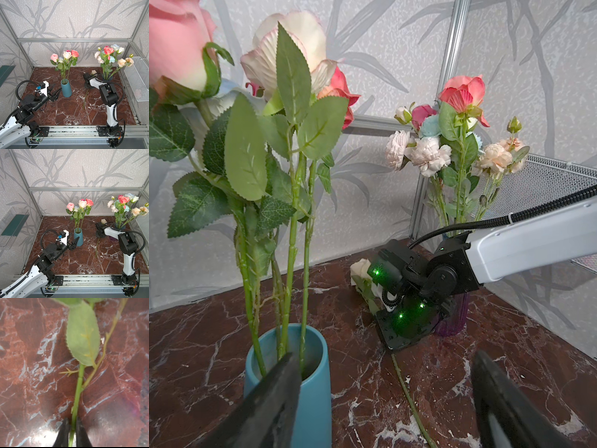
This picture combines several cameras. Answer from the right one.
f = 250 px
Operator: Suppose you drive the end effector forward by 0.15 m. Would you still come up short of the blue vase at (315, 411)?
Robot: No.
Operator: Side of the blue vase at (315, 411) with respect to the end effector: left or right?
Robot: Left, judging by the image.
